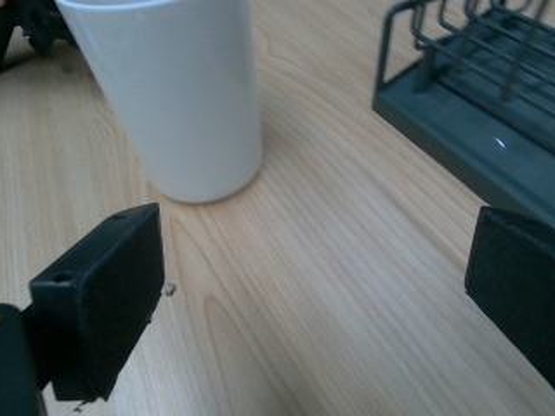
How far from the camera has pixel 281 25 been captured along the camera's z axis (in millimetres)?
325

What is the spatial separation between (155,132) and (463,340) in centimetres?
15.0

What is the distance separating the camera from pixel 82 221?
0.199 m

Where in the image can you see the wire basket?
(517, 104)

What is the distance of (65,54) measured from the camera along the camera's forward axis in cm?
32.2

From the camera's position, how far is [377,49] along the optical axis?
0.943 ft

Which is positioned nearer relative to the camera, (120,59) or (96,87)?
(120,59)

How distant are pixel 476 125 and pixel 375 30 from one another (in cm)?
15.5

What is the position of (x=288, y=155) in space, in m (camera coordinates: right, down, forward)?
(0.007, -0.031, 0.218)

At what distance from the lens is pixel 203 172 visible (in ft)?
0.590

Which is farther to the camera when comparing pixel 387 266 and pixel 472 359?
pixel 387 266

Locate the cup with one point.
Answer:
(174, 96)

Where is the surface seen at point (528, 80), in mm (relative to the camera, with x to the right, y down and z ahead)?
(133, -68, 199)

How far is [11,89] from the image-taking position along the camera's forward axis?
293 millimetres

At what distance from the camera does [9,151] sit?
242 mm

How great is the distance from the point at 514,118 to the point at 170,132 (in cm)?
16.4

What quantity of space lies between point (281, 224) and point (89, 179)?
11.9cm

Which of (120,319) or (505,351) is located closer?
(120,319)

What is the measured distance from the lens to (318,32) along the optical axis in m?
0.312
